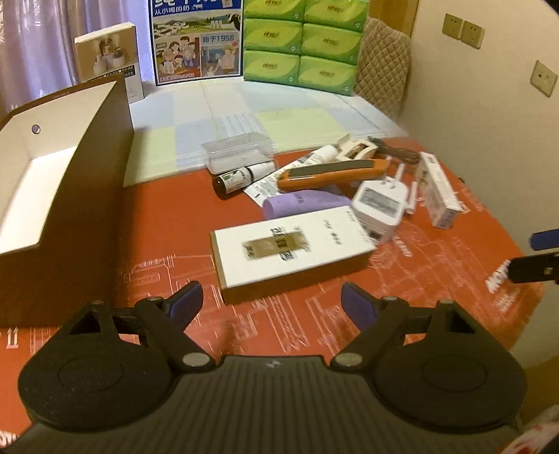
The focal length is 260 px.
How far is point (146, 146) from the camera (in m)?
0.372
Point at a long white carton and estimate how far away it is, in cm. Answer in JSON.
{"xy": [436, 189], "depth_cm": 29.9}
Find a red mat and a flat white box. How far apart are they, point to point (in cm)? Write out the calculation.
Red mat: pixel (167, 217), depth ≈ 28.4 cm
Flat white box: pixel (293, 248), depth ≈ 22.3 cm
Gap in the image plane ≈ 14.2 cm
Depth gap = 28.4 - 22.3 = 6.1 cm
Total distance = sqrt(gap in the image plane^2 + depth gap^2) = sqrt(14.2^2 + 6.1^2) = 15.5 cm
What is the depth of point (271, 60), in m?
0.518
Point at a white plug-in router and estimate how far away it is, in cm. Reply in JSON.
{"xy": [380, 206], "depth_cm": 27.1}
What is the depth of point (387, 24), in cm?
67.8
